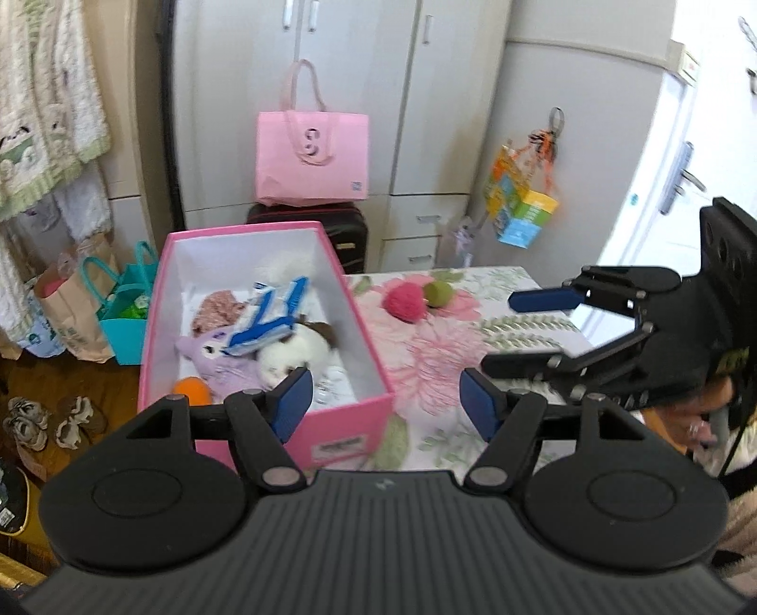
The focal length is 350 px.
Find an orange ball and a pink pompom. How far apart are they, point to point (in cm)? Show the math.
Orange ball: at (193, 387), depth ≈ 31.0 cm
Pink pompom: at (403, 302), depth ≈ 48.2 cm
Offset in the image plane ≈ 23.4 cm
Depth offset = 48.2 − 31.0 = 17.2 cm
Total distance = √(offset in the image plane² + depth offset²) = √(23.4² + 17.2²) = 29.0 cm
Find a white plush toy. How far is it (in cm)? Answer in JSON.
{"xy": [308, 347], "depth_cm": 34.5}
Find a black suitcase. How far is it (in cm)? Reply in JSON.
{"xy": [343, 221], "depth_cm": 97.1}
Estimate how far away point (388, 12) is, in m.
0.786
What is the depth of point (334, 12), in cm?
74.2
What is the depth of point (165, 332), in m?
0.322
